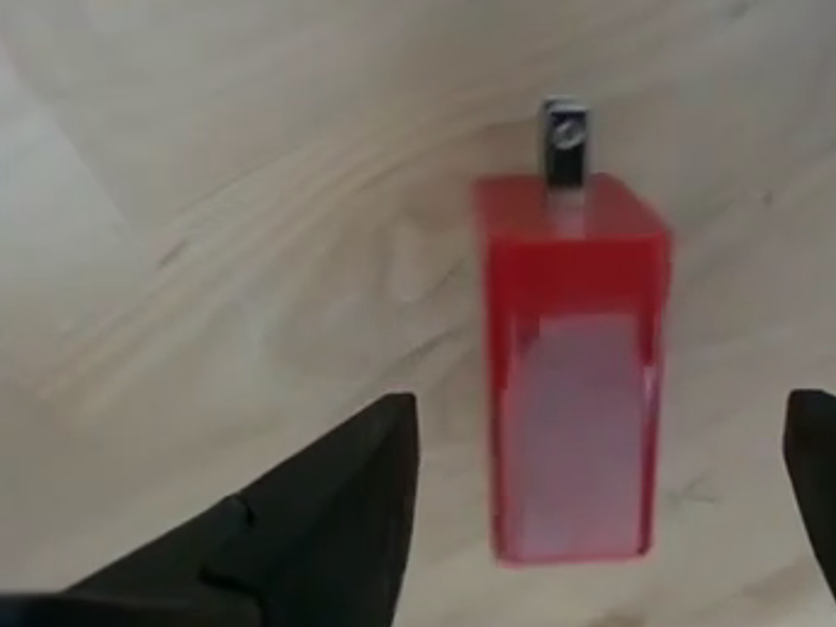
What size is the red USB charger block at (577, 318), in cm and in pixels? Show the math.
Real size: about 8.0 cm
Edge pixels: (567, 100), (590, 561)
Size in the image = sqrt((590 - 567)^2 + (561 - 100)^2) = 462 px
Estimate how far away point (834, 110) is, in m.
0.150
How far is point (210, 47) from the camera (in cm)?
13.6
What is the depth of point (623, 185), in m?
0.148
